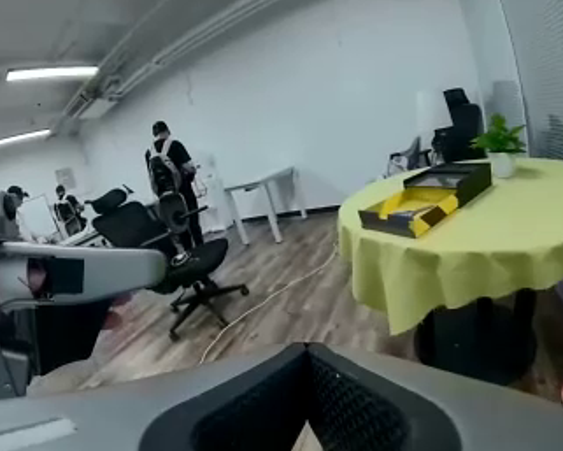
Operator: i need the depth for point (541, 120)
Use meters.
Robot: 0.971 m
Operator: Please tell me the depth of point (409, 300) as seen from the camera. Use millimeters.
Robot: 594 mm
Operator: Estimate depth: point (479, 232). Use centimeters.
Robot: 51.4 cm
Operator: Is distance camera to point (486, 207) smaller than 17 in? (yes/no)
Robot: no
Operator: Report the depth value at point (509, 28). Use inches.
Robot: 39.0 in
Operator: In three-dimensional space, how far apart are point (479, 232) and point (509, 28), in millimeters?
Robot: 1555 mm
